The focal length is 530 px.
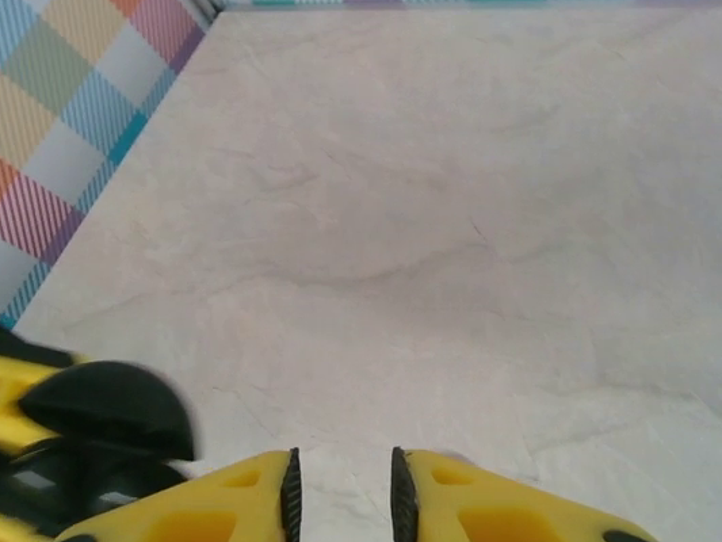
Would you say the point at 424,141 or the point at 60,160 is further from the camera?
the point at 60,160

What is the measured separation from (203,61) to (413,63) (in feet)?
1.097

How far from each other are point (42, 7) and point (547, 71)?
60.5 centimetres

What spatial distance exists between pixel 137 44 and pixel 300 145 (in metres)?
0.364

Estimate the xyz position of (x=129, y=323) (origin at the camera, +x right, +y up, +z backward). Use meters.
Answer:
(-0.254, -0.057, -0.571)

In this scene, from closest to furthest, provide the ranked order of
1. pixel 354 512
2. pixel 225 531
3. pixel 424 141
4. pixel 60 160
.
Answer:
1. pixel 225 531
2. pixel 354 512
3. pixel 424 141
4. pixel 60 160

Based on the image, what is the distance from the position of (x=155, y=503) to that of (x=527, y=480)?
34.1 cm

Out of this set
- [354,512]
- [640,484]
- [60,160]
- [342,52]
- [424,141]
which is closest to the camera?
[640,484]

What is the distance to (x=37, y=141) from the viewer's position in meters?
0.676

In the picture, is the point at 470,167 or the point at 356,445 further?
the point at 470,167

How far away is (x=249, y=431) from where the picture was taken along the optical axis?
1.496 ft

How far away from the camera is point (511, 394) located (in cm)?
38.9

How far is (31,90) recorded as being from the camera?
657mm

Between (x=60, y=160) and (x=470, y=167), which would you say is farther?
(x=60, y=160)

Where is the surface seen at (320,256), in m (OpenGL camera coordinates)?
(-0.039, 0.014, -0.511)

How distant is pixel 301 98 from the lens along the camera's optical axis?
0.628m

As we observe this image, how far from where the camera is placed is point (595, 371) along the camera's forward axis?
374mm

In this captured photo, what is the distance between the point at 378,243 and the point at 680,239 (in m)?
0.237

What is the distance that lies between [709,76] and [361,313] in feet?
1.124

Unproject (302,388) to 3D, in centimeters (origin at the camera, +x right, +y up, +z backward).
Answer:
(-5.0, -10.1, -45.5)

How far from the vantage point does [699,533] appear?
12.39 inches

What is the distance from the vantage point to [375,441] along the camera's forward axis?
41.1 cm

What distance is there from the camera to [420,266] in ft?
1.524
